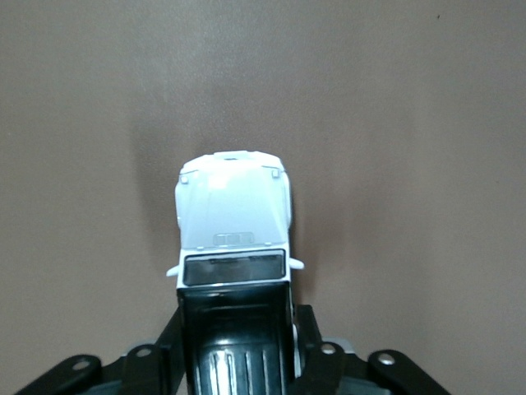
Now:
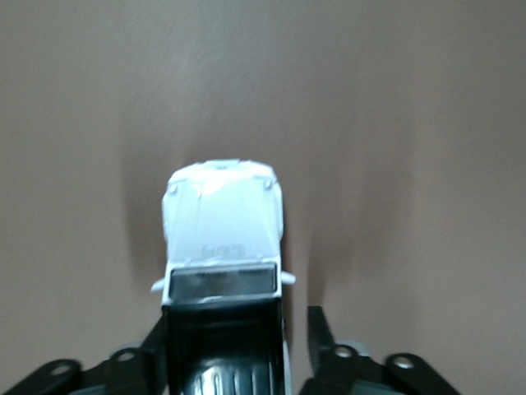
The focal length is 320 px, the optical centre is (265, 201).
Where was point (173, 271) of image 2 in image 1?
moved
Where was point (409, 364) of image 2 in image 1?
on the gripper
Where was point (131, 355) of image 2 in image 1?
on the gripper
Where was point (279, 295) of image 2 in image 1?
moved
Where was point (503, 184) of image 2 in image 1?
out of view
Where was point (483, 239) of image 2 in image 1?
out of view
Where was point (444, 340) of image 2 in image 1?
out of view
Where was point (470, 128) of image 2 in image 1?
out of view
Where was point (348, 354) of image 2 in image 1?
on the gripper
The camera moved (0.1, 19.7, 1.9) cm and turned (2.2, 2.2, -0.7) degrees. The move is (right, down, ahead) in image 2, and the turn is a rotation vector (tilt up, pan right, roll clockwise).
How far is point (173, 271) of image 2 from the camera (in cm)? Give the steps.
In image 1: it moved, so can't triangulate
Estimated depth ~ 12.9 cm
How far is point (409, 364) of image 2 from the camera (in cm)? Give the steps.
In image 1: it moves with the camera, so can't triangulate
Estimated depth ~ 10.1 cm
